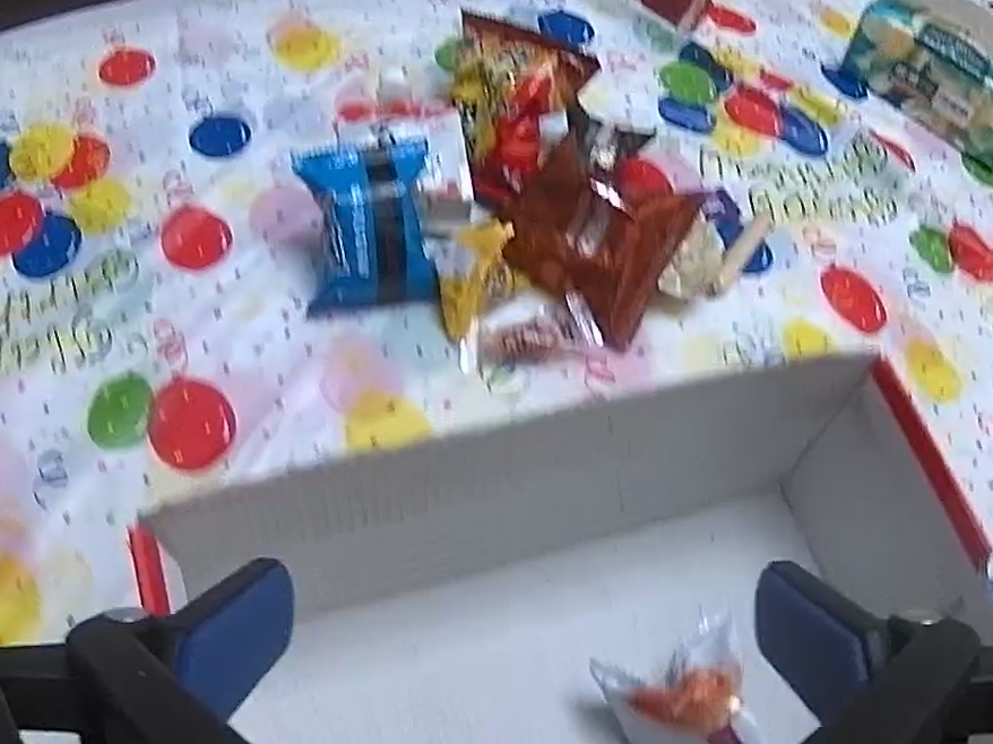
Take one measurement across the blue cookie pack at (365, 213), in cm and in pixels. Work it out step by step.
Actual span ≈ 8.3 cm
Endpoints: (359, 143), (375, 309)
Apparent span = √((375 - 359)² + (309 - 143)²) = 167 px
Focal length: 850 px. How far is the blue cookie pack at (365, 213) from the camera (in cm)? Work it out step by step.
Distance from the camera = focal length × actual span / apparent span = 850 × 8.3 / 167 = 42.2 cm
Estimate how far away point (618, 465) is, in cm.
31.3
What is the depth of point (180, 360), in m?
0.377
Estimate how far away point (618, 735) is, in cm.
31.4
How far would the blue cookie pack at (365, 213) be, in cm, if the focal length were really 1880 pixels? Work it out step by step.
Distance from the camera = focal length × actual span / apparent span = 1880 × 8.3 / 167 = 93.4 cm
